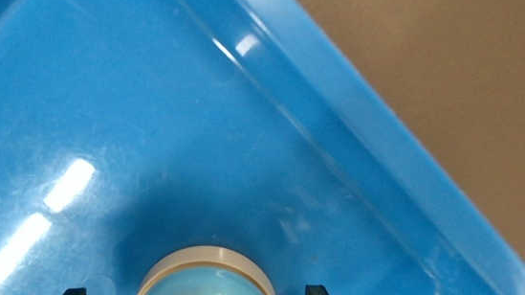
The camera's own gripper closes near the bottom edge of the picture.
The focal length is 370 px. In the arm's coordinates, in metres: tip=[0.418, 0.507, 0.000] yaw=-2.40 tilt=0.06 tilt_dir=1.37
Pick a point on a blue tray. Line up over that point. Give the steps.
Blue tray: pixel (130, 100)
Where the gripper would land: (196, 293)
Error right in the picture ≈ -0.026 m
Error up in the picture ≈ 0.085 m
Picture right, in the arm's axes = (cos(yaw), sin(yaw)) = (cos(-2.40), sin(-2.40)) = (-0.737, -0.675)
Picture up, in the arm's axes = (-sin(yaw), cos(yaw)) = (0.675, -0.737)
Move = error right × picture right + error up × picture up = -0.026 × (-0.737, -0.675) + 0.085 × (0.675, -0.737) = (0.077, -0.045) m
New position = tip + move = (0.418, 0.507) + (0.077, -0.045) = (0.495, 0.462) m
Distance to move = √(0.077² + (-0.045)²) = 0.089 m
Lined up already (within 0.02 m)? 0.089 ≥ 0.02, so no
